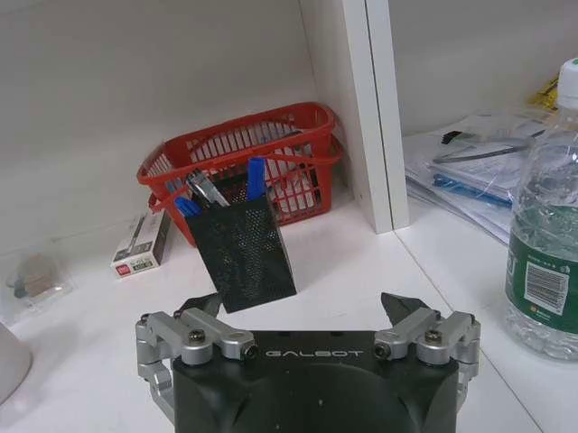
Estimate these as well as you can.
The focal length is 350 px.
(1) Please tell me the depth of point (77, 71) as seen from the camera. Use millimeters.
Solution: 470 mm
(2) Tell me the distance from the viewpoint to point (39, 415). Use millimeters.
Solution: 278 mm
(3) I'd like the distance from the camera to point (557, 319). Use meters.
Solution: 0.201 m
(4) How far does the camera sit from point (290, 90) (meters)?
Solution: 0.511 m
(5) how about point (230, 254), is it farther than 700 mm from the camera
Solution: Nope
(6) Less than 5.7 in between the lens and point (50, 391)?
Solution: Nope
